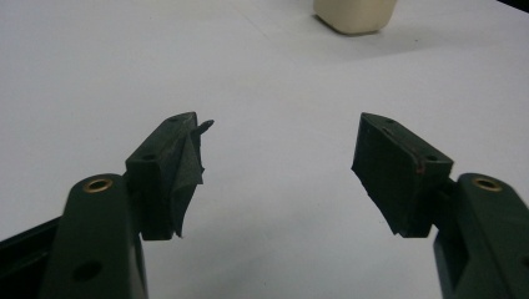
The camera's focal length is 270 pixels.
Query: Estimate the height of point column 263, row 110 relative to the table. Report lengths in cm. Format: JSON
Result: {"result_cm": 0.0}
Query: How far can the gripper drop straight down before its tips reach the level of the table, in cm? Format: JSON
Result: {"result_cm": 6.1}
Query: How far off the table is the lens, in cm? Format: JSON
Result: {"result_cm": 13.5}
